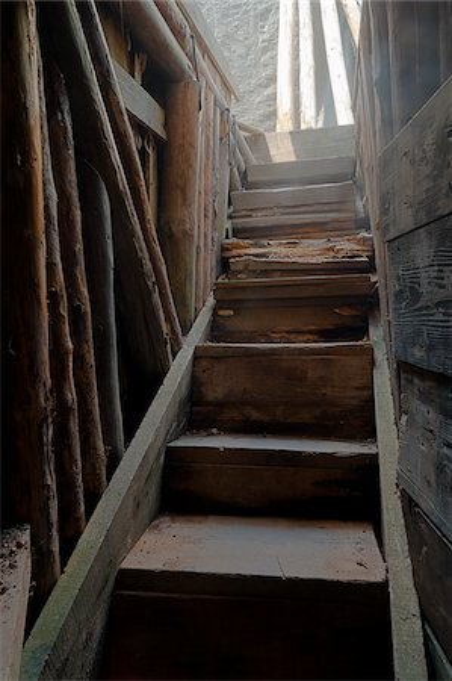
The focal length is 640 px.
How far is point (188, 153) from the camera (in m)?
2.88
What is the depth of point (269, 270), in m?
3.38
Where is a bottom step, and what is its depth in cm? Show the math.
Position in the image: (250, 601)
Opposite edges: (114, 604), (386, 598)
Size in pixels = √((386 − 114)² + (604 − 598)²) = 272 px
Physical size ≈ 75.2 cm
Depth = focal length × physical size ÷ size in pixels = 640 × 75.2 ÷ 272 = 176.9 cm
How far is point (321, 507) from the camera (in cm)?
214.0
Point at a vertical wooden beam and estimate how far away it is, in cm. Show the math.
Position in the image: (182, 195)
Opposite edges: (182, 83), (185, 332)
Size in pixels = √((185 − 182)² + (332 − 83)²) = 249 px
Physical size ≈ 109.9 cm
Depth = focal length × physical size ÷ size in pixels = 640 × 109.9 ÷ 249 = 282.5 cm
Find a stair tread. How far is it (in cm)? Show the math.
Position in the image: (260, 548)
Opposite edges: (136, 545), (381, 557)
Size in pixels = √((381 − 136)² + (557 − 545)²) = 245 px
Physical size ≈ 73.5 cm
Depth = focal length × physical size ÷ size in pixels = 640 × 73.5 ÷ 245 = 192.0 cm
